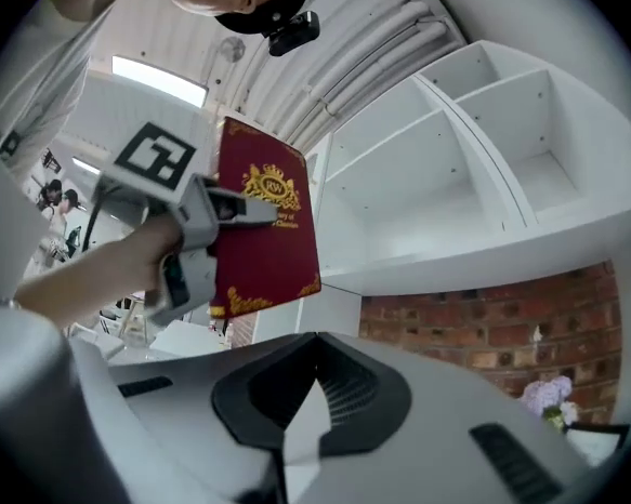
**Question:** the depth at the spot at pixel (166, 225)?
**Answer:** Approximately 9.6 centimetres.

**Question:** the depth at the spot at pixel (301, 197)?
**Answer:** Approximately 26.6 centimetres.

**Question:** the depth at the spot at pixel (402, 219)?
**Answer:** Approximately 50.5 centimetres.

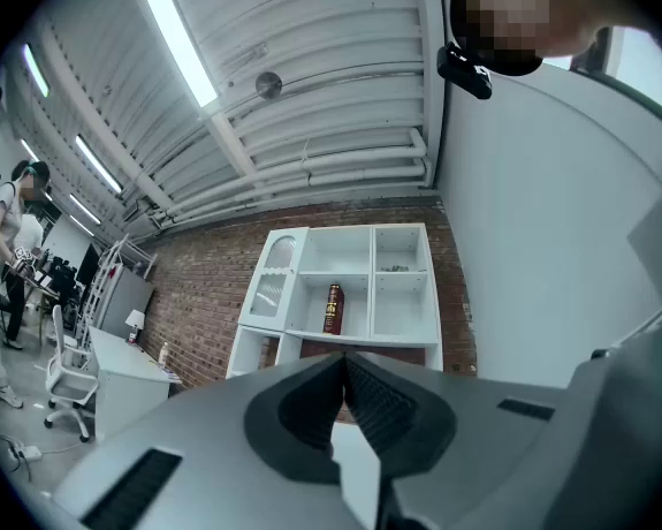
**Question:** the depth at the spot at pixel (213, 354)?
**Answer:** Approximately 115.7 centimetres.

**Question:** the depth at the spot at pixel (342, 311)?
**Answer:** Approximately 99.1 centimetres.

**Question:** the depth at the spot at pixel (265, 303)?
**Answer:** Approximately 89.0 centimetres.

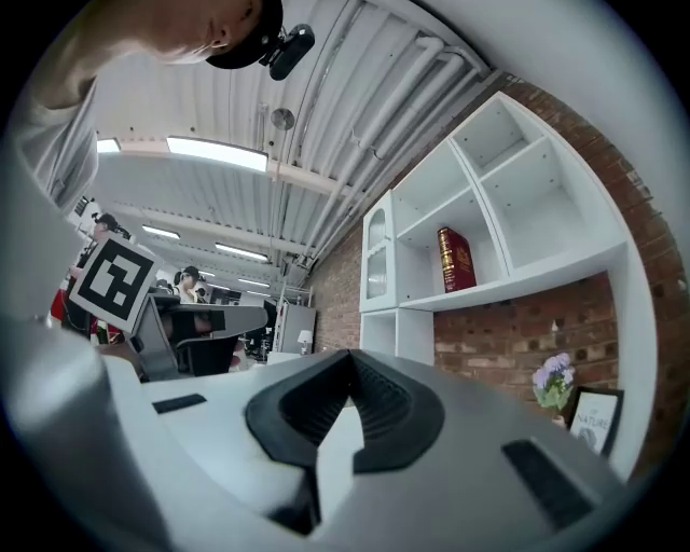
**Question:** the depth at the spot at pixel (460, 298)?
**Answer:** Approximately 43.3 centimetres.

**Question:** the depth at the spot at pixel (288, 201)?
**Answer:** Approximately 226.8 centimetres.

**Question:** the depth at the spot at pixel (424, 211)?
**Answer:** Approximately 87.7 centimetres.

